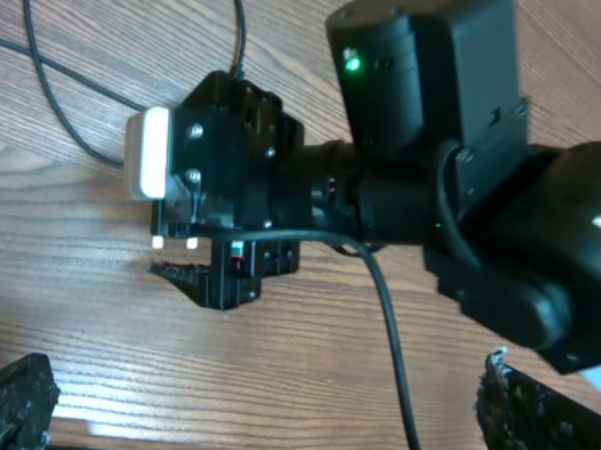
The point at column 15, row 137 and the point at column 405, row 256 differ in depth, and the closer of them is the point at column 15, row 137.
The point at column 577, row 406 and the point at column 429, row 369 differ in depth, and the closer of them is the point at column 577, row 406.
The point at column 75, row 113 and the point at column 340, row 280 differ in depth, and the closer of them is the point at column 75, row 113.
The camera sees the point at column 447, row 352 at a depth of 520 millimetres.
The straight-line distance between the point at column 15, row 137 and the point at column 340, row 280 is 307 millimetres.
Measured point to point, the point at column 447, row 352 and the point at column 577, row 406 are 476 millimetres apart.
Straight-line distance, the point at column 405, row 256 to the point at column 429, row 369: 139 millimetres.
